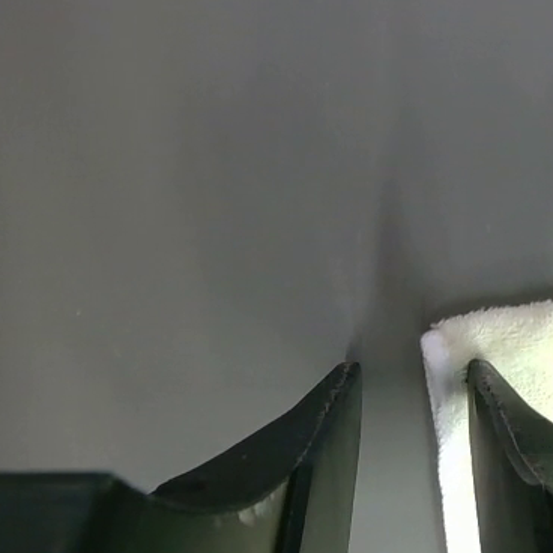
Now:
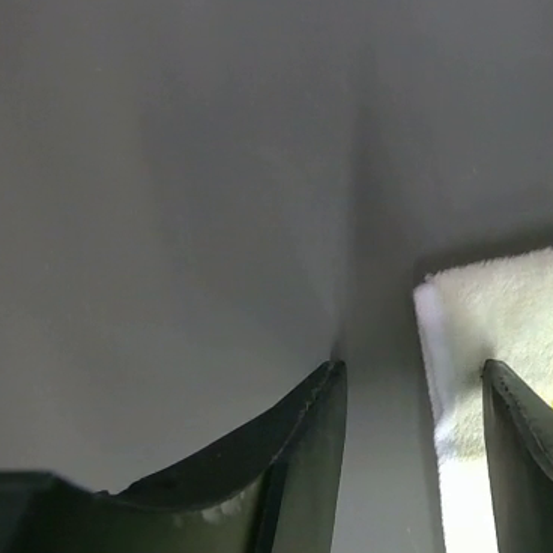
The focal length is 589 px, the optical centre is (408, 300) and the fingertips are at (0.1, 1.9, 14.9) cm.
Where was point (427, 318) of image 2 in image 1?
[432, 359]
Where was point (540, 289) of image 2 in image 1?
[538, 336]
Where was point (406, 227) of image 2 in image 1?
[413, 274]
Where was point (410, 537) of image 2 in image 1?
out of view
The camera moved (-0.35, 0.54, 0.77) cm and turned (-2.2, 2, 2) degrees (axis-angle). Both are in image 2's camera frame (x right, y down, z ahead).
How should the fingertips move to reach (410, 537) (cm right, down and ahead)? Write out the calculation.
Match in image 1: out of view, so can't triangulate
Depth ≈ 17.5 cm
Right of the camera = (x - centre x) × depth / focal length = (410 - 408) × 17.5 / 589 = 0.1 cm
Down from the camera = (y - centre y) × depth / focal length = (537 - 300) × 17.5 / 589 = 7.0 cm
Offset = (right, down, depth) - fingertips = (0.1, 7.0, 17.5) - (0.1, 1.9, 14.9) = (0.0, 5.1, 2.6) cm
Between the fingers? no
